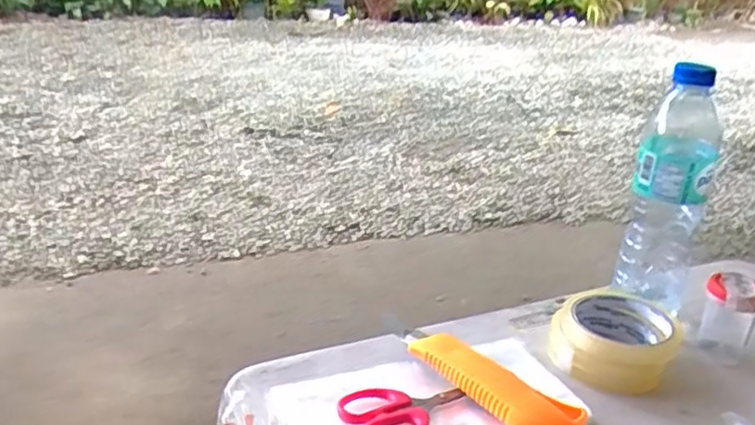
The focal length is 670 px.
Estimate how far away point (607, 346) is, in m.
0.528
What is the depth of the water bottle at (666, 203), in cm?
57.5
